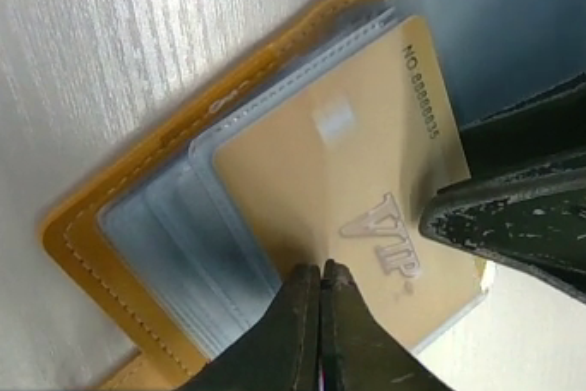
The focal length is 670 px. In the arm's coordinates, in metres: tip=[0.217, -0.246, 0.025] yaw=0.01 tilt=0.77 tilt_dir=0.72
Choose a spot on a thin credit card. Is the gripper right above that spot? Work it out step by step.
Thin credit card: at (333, 175)
Going straight down, the gripper lands at: (282, 254)
Gap right in the image ≈ 0.007 m
Gap up in the image ≈ 0.022 m
Image right, in the arm's axes = (cos(yaw), sin(yaw)) = (cos(0.01), sin(0.01)) = (1.000, 0.010)
Image up, in the arm's axes = (-sin(yaw), cos(yaw)) = (-0.010, 1.000)
Move = gap right · image right + gap up · image up = 0.007 · (1.000, 0.010) + 0.022 · (-0.010, 1.000) = (0.007, 0.022) m
New position = tip + move = (0.217, -0.246) + (0.007, 0.022) = (0.224, -0.224) m
Length of the move = √(0.007² + 0.022²) = 0.023 m
Lined up (within 0.02 m)? 0.023 ≥ 0.02, so no
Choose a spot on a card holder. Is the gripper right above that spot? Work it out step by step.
Card holder: at (105, 223)
Going straight down, the gripper lands at: (282, 254)
Gap right in the image ≈ -0.042 m
Gap up in the image ≈ 0.021 m
Image right, in the arm's axes = (cos(yaw), sin(yaw)) = (cos(0.01), sin(0.01)) = (1.000, 0.010)
Image up, in the arm's axes = (-sin(yaw), cos(yaw)) = (-0.010, 1.000)
Move = gap right · image right + gap up · image up = -0.042 · (1.000, 0.010) + 0.021 · (-0.010, 1.000) = (-0.042, 0.021) m
New position = tip + move = (0.217, -0.246) + (-0.042, 0.021) = (0.175, -0.225) m
Length of the move = √((-0.042)² + 0.021²) = 0.047 m
Lined up (within 0.02 m)? 0.047 ≥ 0.02, so no
